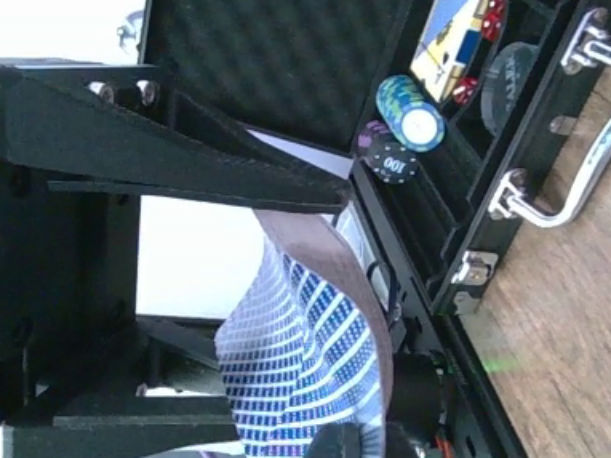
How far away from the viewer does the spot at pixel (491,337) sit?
Measured from the camera, the spot at pixel (491,337) is 40.4cm away.
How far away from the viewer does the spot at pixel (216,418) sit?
Measured from the camera, the spot at pixel (216,418) is 16.5cm away.
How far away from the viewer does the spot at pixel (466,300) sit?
Measured from the camera, the spot at pixel (466,300) is 41.6cm away.
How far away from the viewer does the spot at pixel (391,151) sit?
Measured from the camera, the spot at pixel (391,151) is 51.3cm away.
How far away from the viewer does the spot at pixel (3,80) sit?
Measured from the camera, the spot at pixel (3,80) is 13.7cm away.
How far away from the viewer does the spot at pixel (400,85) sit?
Measured from the camera, the spot at pixel (400,85) is 49.9cm away.
